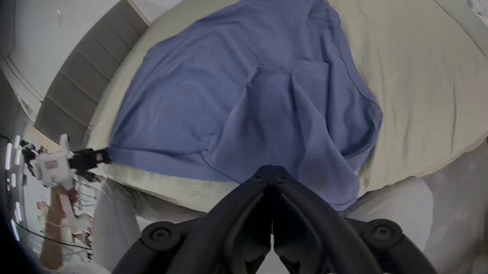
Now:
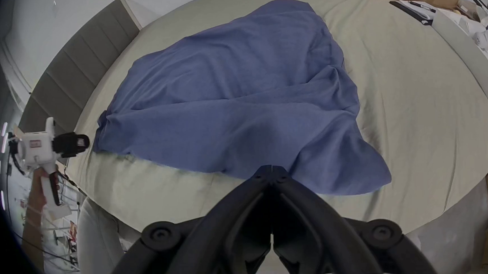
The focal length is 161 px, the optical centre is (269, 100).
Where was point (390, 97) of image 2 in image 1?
[385, 49]
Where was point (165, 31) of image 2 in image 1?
[175, 20]
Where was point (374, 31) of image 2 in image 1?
out of view
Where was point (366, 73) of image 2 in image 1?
[362, 31]
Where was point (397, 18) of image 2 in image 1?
out of view
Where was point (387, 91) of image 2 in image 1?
[382, 45]
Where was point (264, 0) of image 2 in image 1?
out of view
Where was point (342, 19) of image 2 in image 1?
out of view
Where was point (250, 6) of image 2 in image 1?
out of view
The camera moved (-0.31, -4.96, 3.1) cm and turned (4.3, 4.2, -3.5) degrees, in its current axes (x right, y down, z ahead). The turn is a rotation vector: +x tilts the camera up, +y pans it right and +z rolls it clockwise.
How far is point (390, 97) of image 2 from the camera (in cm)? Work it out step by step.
In image 1: (385, 49)
Lens distortion: too large to triangulate
Depth by eye ≈ 19.2 cm
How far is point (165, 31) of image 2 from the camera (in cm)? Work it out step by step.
In image 1: (175, 20)
Lens distortion: too large to triangulate
Depth by eye ≈ 59.6 cm
